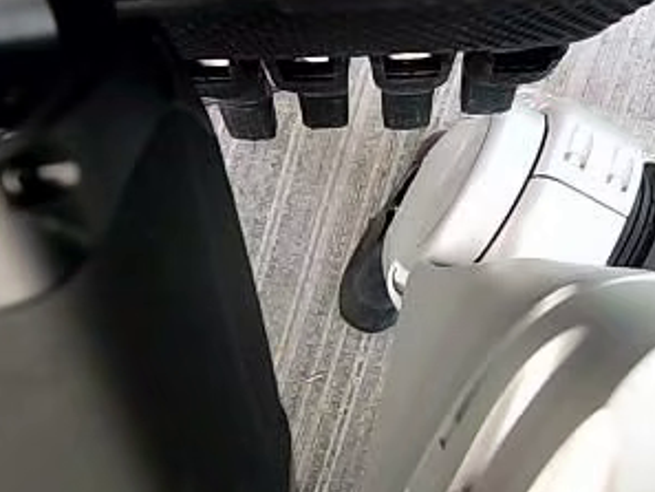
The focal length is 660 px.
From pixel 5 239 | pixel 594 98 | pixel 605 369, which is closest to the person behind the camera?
pixel 5 239

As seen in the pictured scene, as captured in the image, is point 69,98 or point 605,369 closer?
point 69,98

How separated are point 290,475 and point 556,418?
0.03 m

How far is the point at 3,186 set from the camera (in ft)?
0.15

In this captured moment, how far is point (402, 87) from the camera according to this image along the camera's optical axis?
122 mm

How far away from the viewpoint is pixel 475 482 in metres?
0.09

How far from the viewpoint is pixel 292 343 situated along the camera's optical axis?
2.043 feet

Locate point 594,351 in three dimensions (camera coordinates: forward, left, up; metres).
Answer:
(0.088, -0.036, -0.014)

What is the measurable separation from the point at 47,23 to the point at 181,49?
0.03m

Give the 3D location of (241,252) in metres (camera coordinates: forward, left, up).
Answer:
(0.072, 0.009, -0.001)

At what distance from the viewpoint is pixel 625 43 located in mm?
552

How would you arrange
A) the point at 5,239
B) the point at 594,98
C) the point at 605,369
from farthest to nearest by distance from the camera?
the point at 594,98 > the point at 605,369 > the point at 5,239

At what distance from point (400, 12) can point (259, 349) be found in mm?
40

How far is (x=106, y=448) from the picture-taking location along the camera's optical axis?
0.05m

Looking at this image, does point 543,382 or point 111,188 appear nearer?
point 111,188

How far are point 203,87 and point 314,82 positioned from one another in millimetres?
19

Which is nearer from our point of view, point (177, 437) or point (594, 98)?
point (177, 437)

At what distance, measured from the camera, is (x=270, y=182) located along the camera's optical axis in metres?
0.61

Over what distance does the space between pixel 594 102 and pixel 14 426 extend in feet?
1.91

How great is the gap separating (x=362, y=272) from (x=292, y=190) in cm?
9.9

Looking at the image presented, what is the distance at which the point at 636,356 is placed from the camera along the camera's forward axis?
0.266 feet

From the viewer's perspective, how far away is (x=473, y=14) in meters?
0.07

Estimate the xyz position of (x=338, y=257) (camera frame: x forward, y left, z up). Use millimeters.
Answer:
(608, -11, -9)
